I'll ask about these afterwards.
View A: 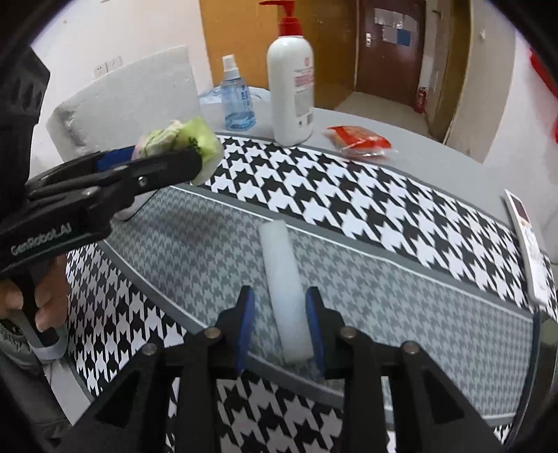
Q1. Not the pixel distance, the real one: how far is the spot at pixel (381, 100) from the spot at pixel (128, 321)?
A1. 366 cm

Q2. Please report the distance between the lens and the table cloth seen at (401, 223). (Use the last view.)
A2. 17 cm

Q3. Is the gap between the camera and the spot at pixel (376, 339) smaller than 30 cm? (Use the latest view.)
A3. yes

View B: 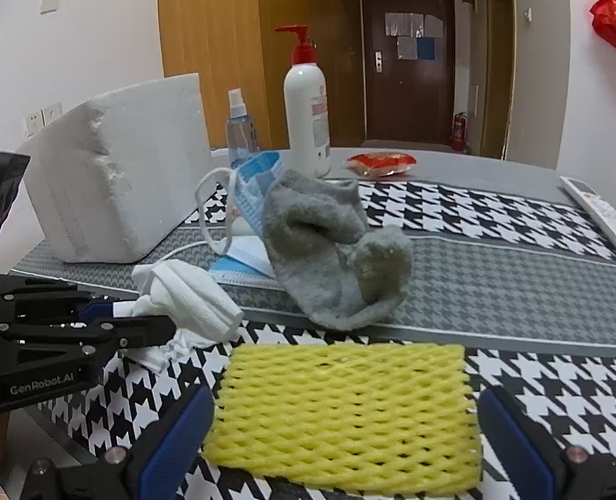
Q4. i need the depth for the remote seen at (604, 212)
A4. 24 cm

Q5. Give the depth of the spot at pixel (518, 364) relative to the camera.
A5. 13 cm

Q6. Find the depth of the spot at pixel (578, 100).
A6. 78 cm

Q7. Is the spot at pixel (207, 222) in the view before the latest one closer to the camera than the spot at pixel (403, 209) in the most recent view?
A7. yes

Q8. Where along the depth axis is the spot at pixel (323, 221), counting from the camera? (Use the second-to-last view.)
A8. 18 cm

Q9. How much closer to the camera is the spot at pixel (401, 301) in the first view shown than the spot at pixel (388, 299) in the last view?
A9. 3 cm

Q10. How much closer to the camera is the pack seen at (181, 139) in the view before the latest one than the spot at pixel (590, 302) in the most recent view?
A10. 6 cm

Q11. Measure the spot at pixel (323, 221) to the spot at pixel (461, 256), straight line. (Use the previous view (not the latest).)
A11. 14 cm

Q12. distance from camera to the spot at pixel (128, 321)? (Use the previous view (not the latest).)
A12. 13 cm

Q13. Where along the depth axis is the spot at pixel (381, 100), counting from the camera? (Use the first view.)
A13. 252 cm

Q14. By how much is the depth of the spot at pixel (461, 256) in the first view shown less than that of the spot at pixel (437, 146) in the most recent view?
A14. 318 cm

